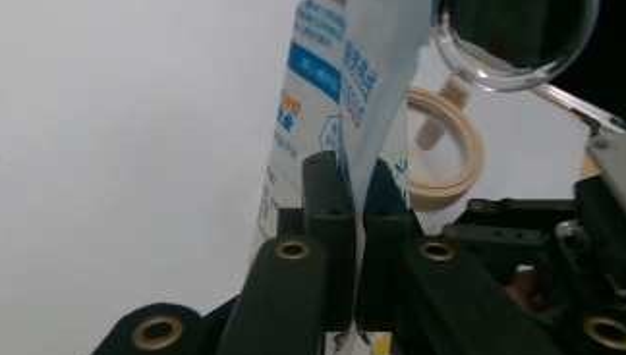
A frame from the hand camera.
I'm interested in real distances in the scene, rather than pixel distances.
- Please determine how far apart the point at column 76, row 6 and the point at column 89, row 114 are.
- about 0.126m
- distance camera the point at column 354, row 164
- about 0.096m
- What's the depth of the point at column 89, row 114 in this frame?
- about 0.311m
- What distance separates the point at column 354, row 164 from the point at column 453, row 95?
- about 0.187m
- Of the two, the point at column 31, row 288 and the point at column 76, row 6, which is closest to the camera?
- the point at column 31, row 288
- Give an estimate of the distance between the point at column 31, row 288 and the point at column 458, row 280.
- about 0.255m
